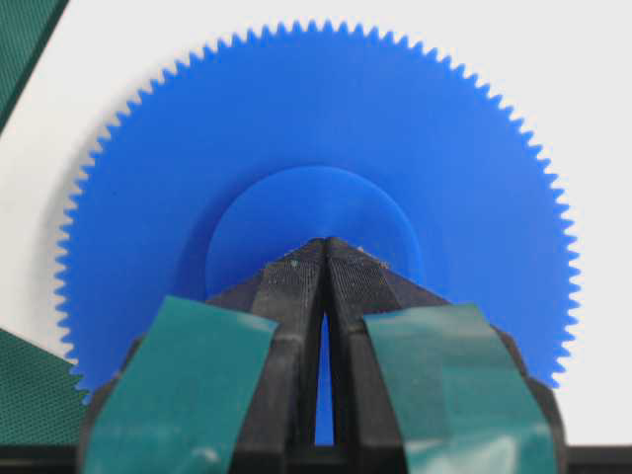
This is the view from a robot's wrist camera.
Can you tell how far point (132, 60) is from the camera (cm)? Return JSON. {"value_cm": 19.4}
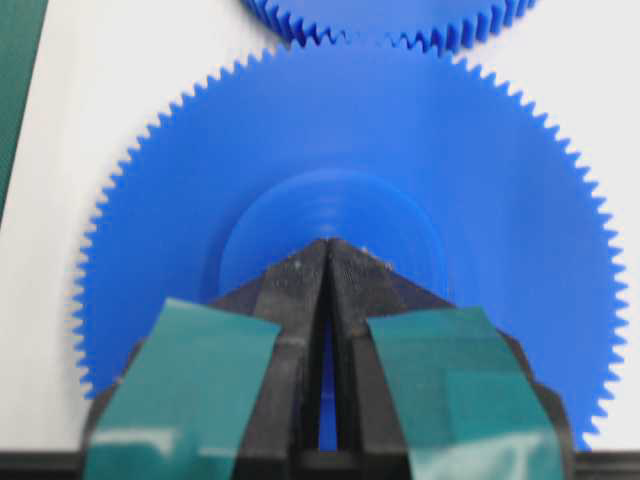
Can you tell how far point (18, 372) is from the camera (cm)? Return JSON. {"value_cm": 15.9}
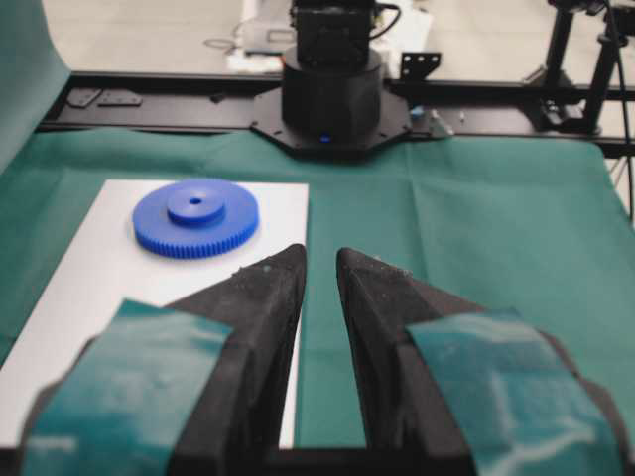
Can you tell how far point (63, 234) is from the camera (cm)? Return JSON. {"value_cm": 58.1}
